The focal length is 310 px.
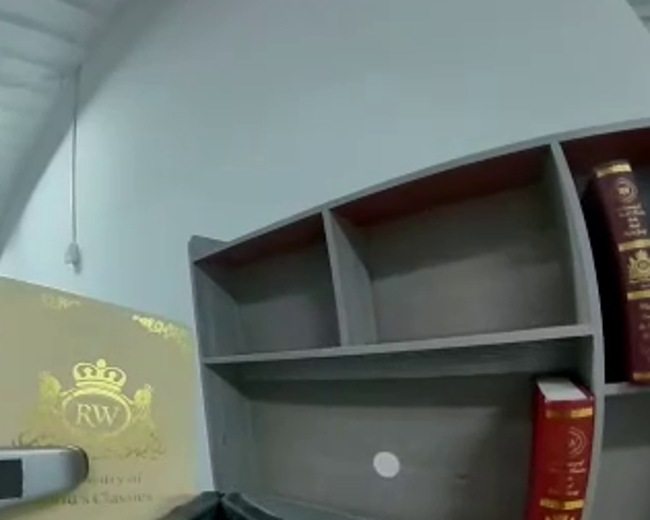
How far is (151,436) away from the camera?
151mm

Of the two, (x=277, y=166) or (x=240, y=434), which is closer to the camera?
(x=240, y=434)

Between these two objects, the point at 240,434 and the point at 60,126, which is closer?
the point at 240,434

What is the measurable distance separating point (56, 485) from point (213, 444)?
505 millimetres

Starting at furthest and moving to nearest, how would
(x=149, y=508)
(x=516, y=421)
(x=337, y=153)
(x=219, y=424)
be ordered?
1. (x=337, y=153)
2. (x=219, y=424)
3. (x=516, y=421)
4. (x=149, y=508)

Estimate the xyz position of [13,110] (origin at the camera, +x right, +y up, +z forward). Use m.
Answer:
(-2.024, 1.237, 1.481)

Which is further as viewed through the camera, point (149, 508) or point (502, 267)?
point (502, 267)

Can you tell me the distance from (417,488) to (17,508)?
584 mm

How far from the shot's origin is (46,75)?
1.436 m

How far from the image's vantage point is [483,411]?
1.497ft

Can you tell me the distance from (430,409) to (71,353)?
0.524m

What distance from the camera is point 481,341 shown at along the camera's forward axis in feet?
1.177

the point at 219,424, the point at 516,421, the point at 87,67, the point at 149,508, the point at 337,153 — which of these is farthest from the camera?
the point at 87,67

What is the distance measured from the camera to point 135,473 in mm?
130

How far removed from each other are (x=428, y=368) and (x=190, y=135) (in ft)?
2.840

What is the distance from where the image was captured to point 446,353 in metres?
0.476

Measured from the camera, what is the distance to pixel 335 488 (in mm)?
527

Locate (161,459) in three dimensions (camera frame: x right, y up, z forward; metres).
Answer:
(-0.097, -0.123, 0.148)

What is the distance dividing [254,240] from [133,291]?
0.656 meters

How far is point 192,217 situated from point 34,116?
2096mm

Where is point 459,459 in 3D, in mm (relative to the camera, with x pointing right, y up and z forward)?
(242, -309, 455)

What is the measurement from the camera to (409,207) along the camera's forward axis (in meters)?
0.518

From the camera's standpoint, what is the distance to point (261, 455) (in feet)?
1.996
